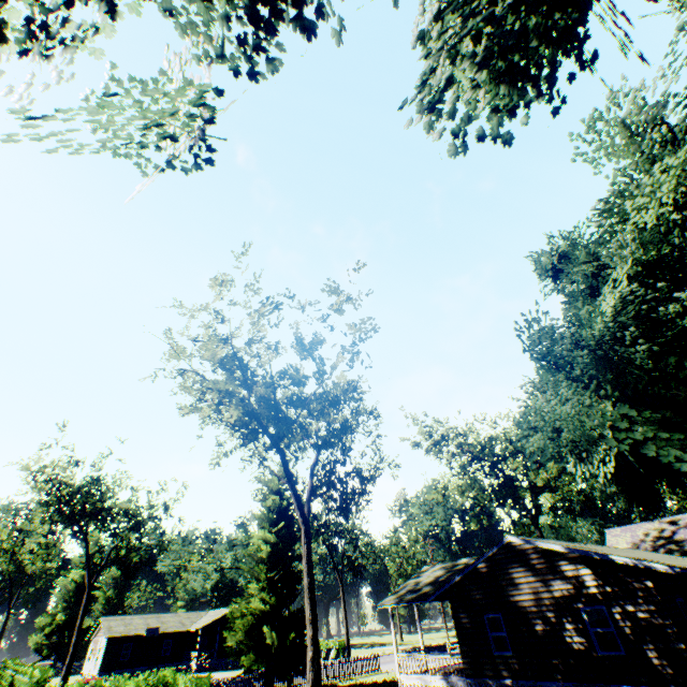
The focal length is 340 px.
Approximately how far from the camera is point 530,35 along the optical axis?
6.61m

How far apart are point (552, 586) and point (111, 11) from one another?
24992 millimetres

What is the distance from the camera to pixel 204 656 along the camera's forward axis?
45.1 meters

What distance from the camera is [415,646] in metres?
51.1

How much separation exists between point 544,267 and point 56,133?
2755 cm

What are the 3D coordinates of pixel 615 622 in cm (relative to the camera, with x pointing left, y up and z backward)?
(-1135, -1162, -1433)

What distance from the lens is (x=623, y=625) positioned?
14133 millimetres

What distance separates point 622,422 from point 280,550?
86.5ft

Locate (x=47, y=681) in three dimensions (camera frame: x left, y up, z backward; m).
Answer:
(25.32, -28.90, -29.41)

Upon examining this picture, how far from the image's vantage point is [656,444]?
1848cm

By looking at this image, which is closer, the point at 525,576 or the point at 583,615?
the point at 583,615

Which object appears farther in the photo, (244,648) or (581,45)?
(244,648)

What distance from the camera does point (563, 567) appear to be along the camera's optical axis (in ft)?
53.6

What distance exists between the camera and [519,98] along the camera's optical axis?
661 centimetres

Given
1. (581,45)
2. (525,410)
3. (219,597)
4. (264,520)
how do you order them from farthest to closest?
(219,597), (264,520), (525,410), (581,45)

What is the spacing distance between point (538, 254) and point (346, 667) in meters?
37.4

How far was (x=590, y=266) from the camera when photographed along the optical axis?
21516 millimetres

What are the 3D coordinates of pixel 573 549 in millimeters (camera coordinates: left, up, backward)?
(-10578, -9444, -15781)

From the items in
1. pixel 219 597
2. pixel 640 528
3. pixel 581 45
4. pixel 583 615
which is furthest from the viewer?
pixel 219 597

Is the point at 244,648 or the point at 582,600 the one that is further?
the point at 244,648

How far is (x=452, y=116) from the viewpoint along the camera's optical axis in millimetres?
7414

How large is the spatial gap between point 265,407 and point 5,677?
6115 centimetres

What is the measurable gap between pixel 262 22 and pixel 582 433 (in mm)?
23676
